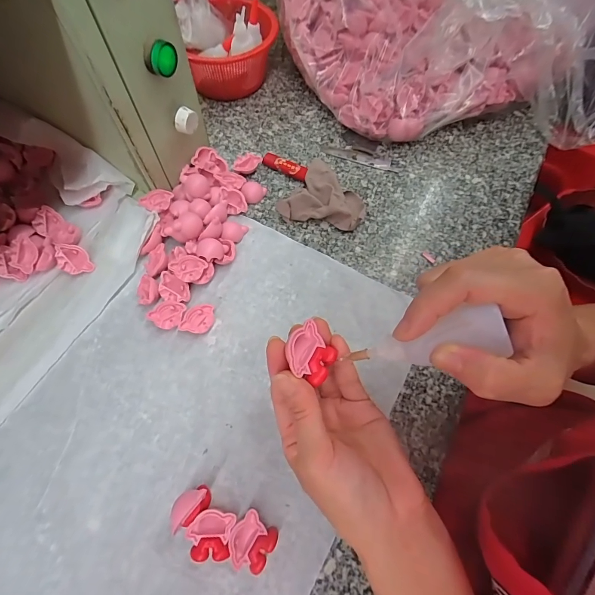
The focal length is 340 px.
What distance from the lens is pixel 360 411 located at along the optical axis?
0.233m

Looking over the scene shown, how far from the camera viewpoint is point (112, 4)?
249mm

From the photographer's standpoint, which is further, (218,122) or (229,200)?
(218,122)

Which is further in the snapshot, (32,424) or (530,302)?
(32,424)

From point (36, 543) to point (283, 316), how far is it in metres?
0.274

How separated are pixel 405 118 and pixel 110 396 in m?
0.458

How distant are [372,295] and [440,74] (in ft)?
0.980

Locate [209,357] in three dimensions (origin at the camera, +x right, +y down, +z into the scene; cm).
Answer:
(-8.6, 5.8, 33.4)

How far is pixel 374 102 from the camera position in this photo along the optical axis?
442mm

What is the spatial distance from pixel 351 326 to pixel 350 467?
0.565 ft

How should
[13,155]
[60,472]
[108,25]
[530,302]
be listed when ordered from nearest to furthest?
1. [530,302]
2. [108,25]
3. [60,472]
4. [13,155]

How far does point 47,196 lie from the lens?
37.2 centimetres

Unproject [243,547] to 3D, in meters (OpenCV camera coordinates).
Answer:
(-0.041, 0.191, 0.264)

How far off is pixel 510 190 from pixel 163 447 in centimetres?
48.6

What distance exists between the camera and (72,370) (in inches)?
12.73

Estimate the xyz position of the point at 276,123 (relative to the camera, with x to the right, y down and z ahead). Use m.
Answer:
(-0.030, -0.243, 0.474)

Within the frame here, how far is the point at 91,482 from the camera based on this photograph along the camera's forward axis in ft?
0.938

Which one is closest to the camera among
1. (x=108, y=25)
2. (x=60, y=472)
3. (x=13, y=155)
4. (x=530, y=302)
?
(x=530, y=302)

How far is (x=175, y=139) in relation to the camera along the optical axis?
382mm

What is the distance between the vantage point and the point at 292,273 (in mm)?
378

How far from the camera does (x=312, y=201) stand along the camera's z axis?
0.392m

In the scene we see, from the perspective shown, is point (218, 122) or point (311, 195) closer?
point (311, 195)

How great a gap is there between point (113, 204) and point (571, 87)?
57.0 centimetres
